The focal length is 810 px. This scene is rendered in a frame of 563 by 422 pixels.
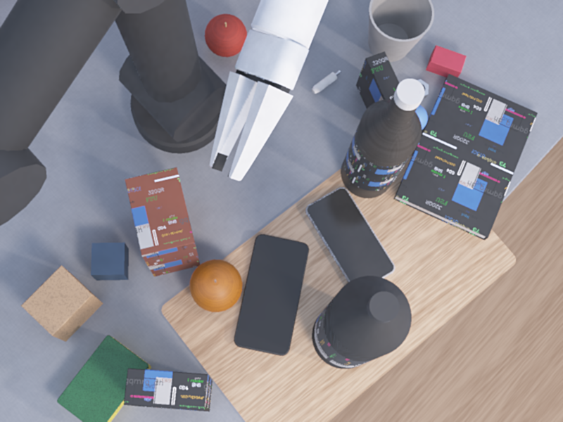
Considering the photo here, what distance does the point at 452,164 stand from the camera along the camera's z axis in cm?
115.3

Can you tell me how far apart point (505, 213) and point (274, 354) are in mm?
1215

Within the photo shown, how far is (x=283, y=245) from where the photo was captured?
112.0 cm

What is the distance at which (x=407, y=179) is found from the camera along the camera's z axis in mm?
1144

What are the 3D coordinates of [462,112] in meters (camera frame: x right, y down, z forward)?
(0.263, -0.142, 1.173)

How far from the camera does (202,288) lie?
1.047m

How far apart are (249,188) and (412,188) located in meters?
0.229

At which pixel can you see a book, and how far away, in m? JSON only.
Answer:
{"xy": [466, 157], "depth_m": 1.157}

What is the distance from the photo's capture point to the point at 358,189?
1.122 m

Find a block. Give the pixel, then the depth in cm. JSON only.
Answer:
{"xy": [110, 261], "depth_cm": 106.9}

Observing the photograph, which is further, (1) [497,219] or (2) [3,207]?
(1) [497,219]

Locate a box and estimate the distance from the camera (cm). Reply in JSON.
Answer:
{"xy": [162, 221], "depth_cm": 97.3}

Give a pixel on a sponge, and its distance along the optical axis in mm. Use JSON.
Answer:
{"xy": [101, 382], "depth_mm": 1038}

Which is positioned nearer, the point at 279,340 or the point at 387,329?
the point at 387,329

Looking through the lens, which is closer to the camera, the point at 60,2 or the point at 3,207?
the point at 60,2

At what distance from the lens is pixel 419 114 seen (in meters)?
1.143

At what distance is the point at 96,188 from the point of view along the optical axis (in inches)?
44.75

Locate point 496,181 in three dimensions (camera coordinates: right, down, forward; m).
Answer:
(0.305, -0.043, 1.150)

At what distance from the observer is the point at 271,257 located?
1.115 metres

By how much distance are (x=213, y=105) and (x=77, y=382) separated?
401mm

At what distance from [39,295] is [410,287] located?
0.495 metres
